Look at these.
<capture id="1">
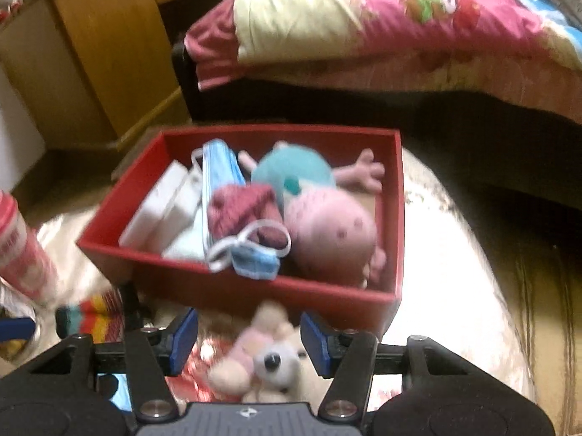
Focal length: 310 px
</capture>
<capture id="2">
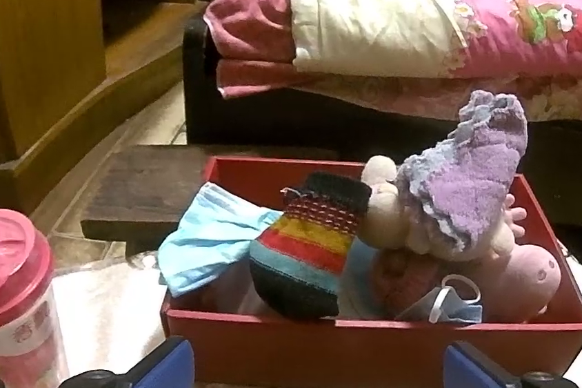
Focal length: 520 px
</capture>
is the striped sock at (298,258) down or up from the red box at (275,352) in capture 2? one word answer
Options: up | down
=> up
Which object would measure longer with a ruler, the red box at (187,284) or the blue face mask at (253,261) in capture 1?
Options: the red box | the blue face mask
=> the red box
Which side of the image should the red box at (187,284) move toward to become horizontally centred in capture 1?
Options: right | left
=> right
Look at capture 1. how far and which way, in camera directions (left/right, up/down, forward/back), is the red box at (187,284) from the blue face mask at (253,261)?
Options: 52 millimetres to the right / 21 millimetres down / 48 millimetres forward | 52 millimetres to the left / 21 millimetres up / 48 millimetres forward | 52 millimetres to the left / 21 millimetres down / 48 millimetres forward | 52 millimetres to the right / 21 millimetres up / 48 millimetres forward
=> 52 millimetres to the left / 21 millimetres down / 48 millimetres forward
